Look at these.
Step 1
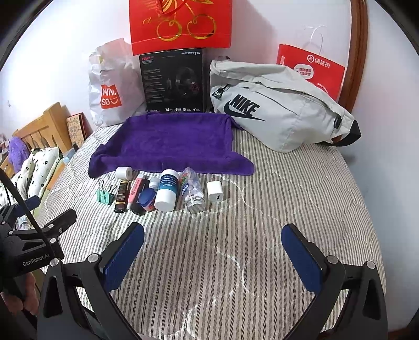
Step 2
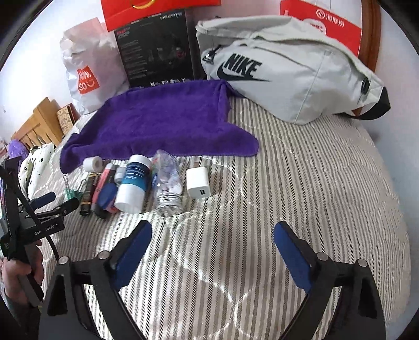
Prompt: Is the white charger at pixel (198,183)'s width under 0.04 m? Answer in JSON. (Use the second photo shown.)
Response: {"answer": true}

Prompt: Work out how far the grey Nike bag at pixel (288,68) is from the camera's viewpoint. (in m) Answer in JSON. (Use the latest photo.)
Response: {"answer_m": 0.20}

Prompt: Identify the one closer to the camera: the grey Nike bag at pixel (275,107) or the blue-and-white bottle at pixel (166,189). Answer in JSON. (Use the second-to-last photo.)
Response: {"answer": "blue-and-white bottle"}

